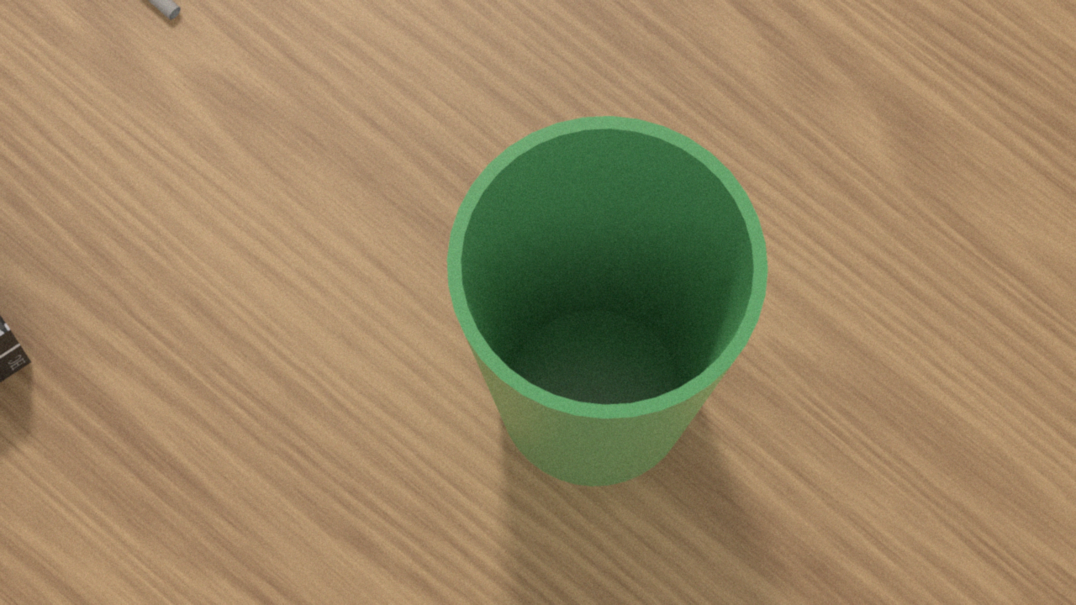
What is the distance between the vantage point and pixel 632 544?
58.9cm

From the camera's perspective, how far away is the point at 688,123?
0.624 meters

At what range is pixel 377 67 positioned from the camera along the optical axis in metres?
0.629

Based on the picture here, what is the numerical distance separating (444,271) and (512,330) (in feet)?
0.117

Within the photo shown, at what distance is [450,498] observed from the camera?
592 mm

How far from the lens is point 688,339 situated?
579 millimetres

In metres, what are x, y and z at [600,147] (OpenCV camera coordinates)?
(0.014, -0.034, 0.526)

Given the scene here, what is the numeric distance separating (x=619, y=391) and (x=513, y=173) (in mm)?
95

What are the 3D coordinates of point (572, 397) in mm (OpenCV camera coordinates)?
(9, 24, 596)

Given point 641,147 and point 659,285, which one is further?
point 659,285

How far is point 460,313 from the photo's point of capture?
505 mm

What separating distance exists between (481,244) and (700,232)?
50mm

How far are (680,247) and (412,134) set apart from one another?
0.100m

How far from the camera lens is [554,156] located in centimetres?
52.5

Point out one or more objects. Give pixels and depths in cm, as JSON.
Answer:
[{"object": "cup", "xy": [604, 290], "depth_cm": 59.2}]

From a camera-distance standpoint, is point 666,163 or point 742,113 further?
point 742,113

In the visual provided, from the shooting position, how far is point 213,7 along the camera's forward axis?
0.634m
